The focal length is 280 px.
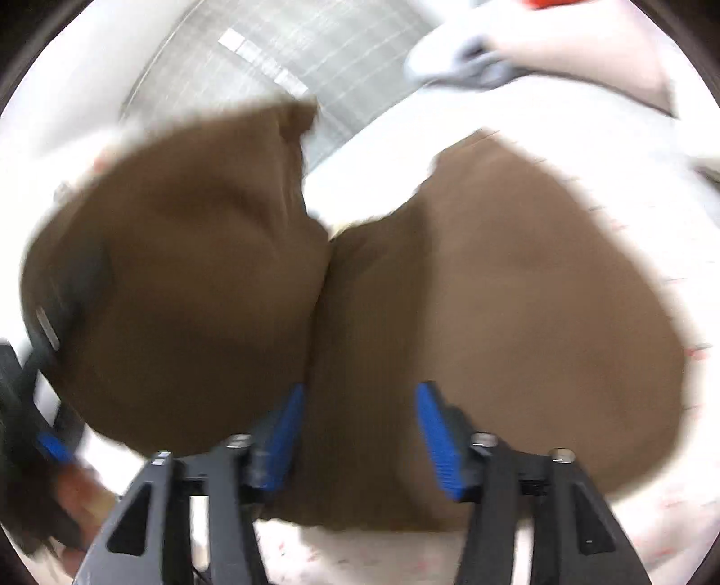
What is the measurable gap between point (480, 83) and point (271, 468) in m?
0.835

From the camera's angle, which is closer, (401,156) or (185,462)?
(185,462)

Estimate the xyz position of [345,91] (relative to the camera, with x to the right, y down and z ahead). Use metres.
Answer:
(-0.118, -1.644, 1.624)

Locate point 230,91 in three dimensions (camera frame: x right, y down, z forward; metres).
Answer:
(-1.079, -1.809, 1.579)

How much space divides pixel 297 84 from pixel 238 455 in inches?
93.21

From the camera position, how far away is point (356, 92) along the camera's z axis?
1.627 meters

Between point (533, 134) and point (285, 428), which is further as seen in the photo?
point (533, 134)

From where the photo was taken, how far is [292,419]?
96 millimetres

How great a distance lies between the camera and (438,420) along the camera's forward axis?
8.9 cm

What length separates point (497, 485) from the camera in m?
0.053

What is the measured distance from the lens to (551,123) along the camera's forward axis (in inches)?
10.56

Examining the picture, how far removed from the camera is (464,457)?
6.8cm

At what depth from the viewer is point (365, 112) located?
1743 mm

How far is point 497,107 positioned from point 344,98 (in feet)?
5.910

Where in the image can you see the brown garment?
(495, 292)

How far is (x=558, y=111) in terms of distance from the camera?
0.265 meters

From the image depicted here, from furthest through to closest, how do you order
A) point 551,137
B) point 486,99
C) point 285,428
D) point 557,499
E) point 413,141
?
point 413,141, point 486,99, point 551,137, point 285,428, point 557,499

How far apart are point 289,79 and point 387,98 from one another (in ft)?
2.564
